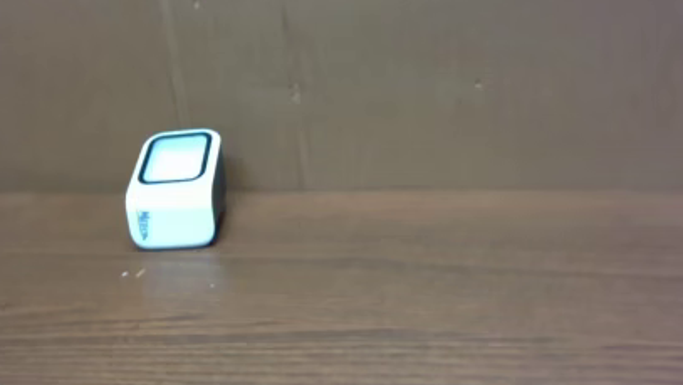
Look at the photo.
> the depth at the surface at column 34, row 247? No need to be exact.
56 centimeters
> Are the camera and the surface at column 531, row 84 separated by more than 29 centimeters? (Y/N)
Y
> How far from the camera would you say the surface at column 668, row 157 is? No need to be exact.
57 centimeters
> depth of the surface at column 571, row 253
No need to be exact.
49 centimeters
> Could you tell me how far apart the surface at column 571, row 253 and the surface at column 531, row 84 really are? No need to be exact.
18 centimeters
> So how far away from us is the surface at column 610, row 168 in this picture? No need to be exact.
59 centimeters
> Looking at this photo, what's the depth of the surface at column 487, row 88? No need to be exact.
58 centimeters
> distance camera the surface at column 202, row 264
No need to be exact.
51 centimeters
